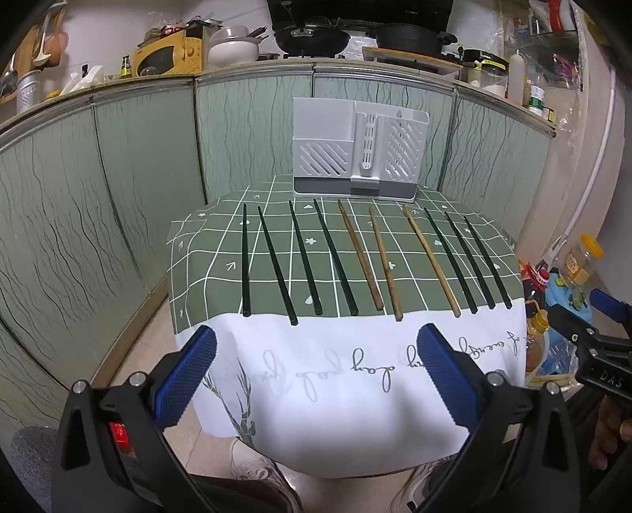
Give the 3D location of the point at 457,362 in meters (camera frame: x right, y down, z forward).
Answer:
(0.052, 0.038, 0.073)

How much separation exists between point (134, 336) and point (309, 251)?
720 mm

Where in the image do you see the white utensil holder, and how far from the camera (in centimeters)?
[356,158], 39.8 centimeters

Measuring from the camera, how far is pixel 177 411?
0.211ft

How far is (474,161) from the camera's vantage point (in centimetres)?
62.9

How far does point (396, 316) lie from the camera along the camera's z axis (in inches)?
9.05

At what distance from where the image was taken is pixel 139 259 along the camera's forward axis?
24.65 inches

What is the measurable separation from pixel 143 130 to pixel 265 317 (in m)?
0.709

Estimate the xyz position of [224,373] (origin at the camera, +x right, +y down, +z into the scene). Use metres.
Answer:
(-0.086, 0.106, 0.200)

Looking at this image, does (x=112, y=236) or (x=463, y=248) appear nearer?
(x=463, y=248)

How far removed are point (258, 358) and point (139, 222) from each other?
0.675 meters

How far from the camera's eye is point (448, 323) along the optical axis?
22.4 cm

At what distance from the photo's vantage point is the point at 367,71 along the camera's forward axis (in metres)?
0.557

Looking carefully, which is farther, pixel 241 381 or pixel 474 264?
pixel 474 264

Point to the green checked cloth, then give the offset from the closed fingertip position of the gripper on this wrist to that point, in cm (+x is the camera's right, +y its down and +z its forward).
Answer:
(204,253), offset (-14.4, -4.5, 16.2)

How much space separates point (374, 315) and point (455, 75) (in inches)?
53.05

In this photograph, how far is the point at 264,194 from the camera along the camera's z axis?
445 mm

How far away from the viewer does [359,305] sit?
24.3 centimetres

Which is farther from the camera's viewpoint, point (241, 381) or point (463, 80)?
point (463, 80)

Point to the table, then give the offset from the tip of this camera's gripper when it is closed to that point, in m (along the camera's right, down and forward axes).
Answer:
[508,276], offset (0.296, -0.012, 0.154)
